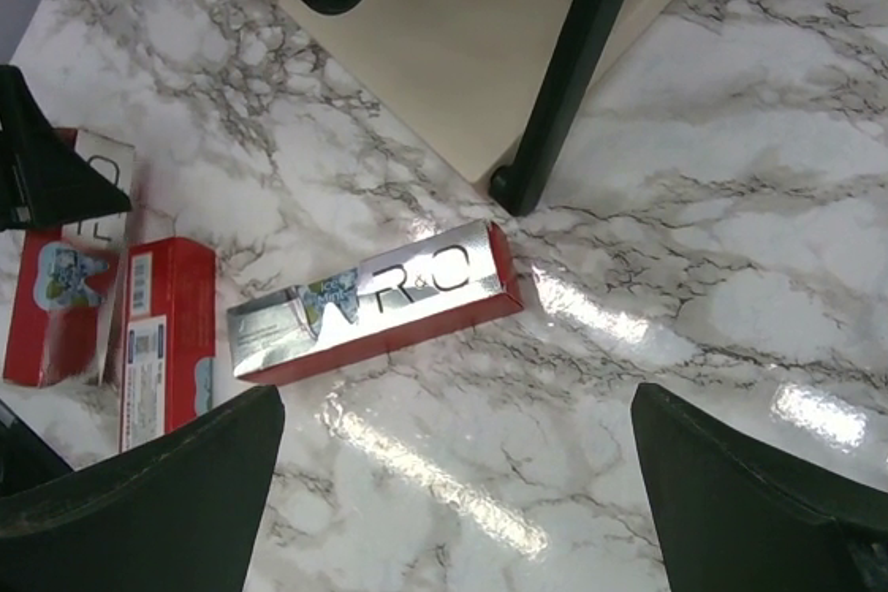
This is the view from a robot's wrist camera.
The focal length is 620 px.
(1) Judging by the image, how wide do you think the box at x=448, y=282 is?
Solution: 2.2 inches
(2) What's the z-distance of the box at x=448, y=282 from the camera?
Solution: 13.8 inches
